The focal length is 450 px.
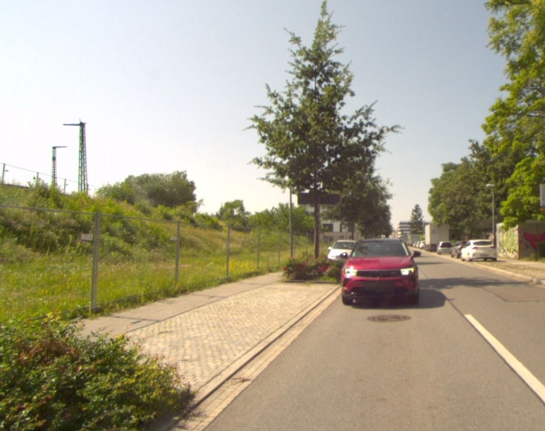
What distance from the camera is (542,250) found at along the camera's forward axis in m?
25.6

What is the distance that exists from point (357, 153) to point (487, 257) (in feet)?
50.8

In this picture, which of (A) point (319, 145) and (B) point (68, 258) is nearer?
(A) point (319, 145)

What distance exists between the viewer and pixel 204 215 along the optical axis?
251 ft

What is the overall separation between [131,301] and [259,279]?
8185mm

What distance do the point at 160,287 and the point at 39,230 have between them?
13863 mm

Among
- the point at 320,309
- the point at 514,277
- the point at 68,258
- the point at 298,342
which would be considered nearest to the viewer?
the point at 298,342

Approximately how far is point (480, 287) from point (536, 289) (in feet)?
5.69

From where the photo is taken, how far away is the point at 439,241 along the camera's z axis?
179 ft

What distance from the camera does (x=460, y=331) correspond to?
7.29 m

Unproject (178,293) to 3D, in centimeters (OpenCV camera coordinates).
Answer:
(-227, 207, 1248)

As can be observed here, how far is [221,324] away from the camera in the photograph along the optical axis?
8.87 meters

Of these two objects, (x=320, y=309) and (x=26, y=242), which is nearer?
(x=320, y=309)

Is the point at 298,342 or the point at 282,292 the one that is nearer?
the point at 298,342

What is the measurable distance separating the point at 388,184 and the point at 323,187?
51.5 feet

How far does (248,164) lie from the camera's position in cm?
1736

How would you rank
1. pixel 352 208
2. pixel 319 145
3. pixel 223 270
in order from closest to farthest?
1. pixel 319 145
2. pixel 223 270
3. pixel 352 208

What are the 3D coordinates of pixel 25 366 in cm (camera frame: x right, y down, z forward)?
(-177, 114, 375)

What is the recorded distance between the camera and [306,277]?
16822 mm

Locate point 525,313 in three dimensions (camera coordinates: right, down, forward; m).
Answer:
(5.37, 2.05, 8.42)

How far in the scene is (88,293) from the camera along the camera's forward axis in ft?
37.0

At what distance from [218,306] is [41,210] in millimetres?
17785

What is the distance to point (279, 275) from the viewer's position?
2025cm
